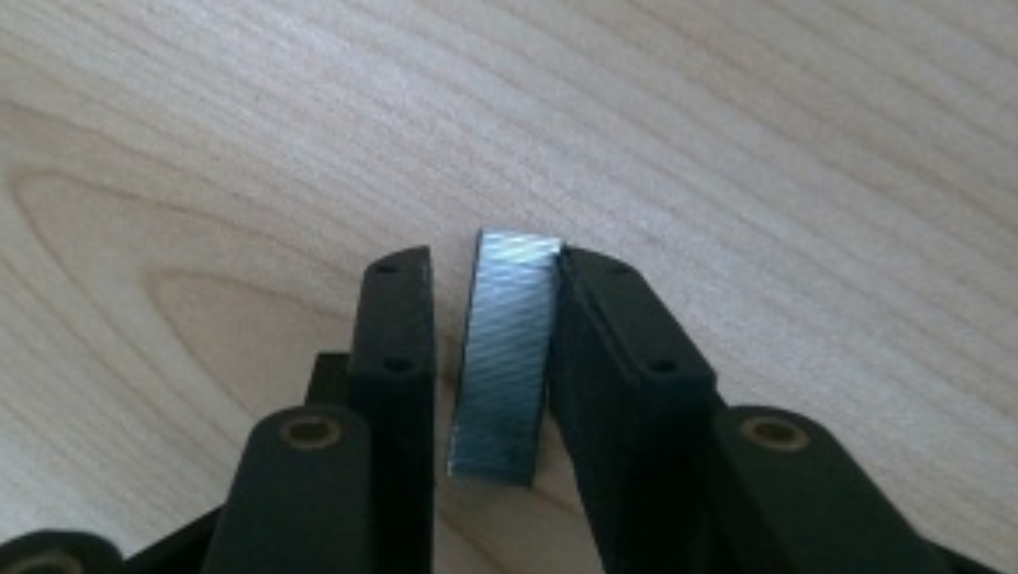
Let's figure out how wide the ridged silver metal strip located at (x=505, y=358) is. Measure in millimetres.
10
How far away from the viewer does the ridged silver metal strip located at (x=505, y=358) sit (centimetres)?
9.5
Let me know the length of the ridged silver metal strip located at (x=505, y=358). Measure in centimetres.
3.5
